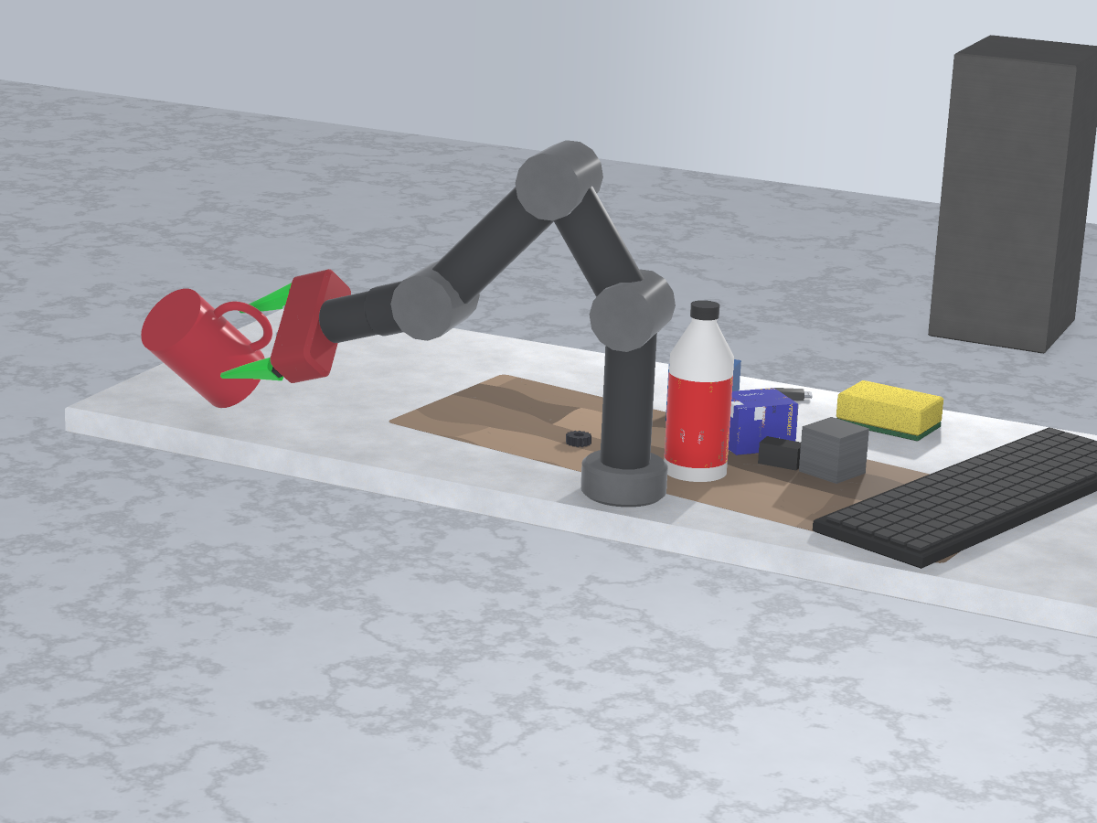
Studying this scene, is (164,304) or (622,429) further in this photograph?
(164,304)

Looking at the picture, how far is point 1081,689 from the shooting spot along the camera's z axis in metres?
3.703

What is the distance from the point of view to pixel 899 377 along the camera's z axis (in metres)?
5.277

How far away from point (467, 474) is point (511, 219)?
286mm

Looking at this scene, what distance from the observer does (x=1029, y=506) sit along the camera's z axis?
7.622 ft

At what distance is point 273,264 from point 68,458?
1.555 meters

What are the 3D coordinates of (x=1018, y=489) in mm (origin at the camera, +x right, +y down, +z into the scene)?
(482, 80, 2360)

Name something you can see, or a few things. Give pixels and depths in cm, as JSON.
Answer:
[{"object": "mug", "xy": [204, 344], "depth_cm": 243.1}, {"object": "bottle", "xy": [699, 399], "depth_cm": 236.6}]

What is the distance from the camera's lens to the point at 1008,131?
17.670 feet

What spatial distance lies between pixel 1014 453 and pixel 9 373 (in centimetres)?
308.7

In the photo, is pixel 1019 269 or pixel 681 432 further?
pixel 1019 269

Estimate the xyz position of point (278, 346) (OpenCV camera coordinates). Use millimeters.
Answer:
(-279, -68, 2377)

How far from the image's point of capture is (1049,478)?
94.29 inches

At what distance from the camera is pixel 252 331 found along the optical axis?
285.2cm

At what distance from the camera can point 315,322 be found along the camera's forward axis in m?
2.371

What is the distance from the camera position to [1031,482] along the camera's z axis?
238.2 cm

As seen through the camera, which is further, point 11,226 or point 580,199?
point 11,226

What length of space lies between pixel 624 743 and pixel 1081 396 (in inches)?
83.30
